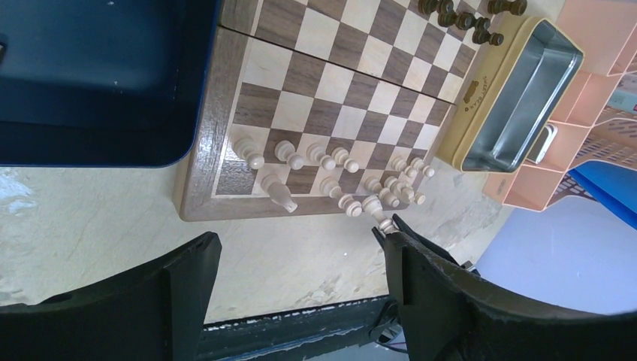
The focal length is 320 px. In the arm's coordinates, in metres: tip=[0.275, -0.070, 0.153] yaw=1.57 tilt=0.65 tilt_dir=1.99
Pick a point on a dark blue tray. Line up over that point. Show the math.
Dark blue tray: at (107, 58)
Going straight down, the gripper lands at: (217, 142)
Gap right in the image ~ -0.048 m
Gap up in the image ~ 0.059 m
Image right, in the arm's axes = (cos(yaw), sin(yaw)) = (cos(1.57), sin(1.57)) = (0.001, 1.000)
Image up, in the arm's axes = (-sin(yaw), cos(yaw)) = (-1.000, 0.001)
Move = gap right * image right + gap up * image up = -0.048 * (0.001, 1.000) + 0.059 * (-1.000, 0.001) = (-0.059, -0.048) m
New position = tip + move = (0.275, -0.070) + (-0.059, -0.048) = (0.216, -0.118) m
Length of the move = sqrt((-0.059)**2 + (-0.048)**2) = 0.076 m
Lined up before moving (within 0.02 m)? 0.076 >= 0.02, so no
